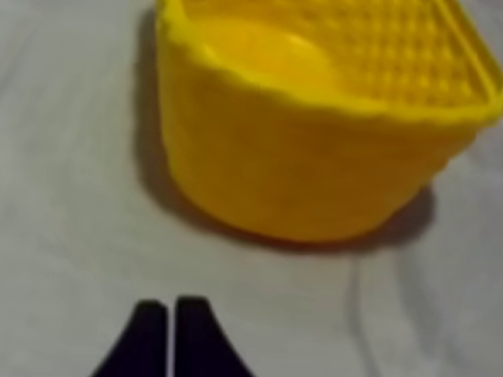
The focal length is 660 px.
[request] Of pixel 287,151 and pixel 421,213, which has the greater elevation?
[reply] pixel 287,151
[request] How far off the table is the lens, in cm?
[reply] 25.4 centimeters
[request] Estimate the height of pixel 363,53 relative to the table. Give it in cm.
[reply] 2.6 centimeters
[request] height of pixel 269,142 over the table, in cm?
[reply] 7.4 centimeters
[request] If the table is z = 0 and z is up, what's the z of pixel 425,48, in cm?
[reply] 6.6 centimeters
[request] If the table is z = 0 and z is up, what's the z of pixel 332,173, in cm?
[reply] 6.4 centimeters
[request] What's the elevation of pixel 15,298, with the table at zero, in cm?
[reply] 0.0 centimeters
